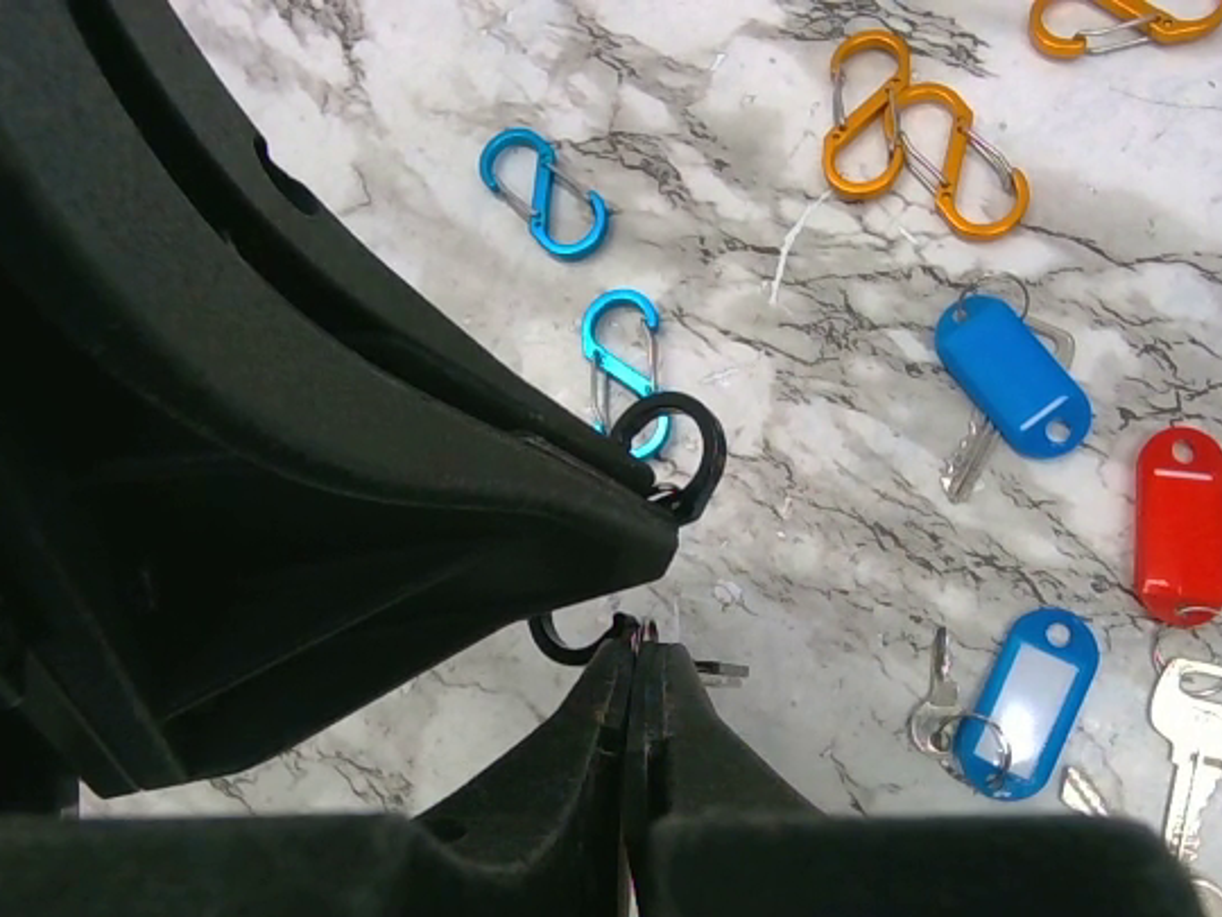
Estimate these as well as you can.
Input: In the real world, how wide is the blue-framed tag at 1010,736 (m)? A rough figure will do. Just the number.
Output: 0.02
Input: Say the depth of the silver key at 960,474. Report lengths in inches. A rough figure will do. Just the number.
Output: 9
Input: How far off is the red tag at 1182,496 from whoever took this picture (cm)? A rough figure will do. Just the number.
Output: 21
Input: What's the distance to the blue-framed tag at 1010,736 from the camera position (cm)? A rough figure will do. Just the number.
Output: 21
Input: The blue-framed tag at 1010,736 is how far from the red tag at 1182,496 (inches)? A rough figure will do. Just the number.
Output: 3
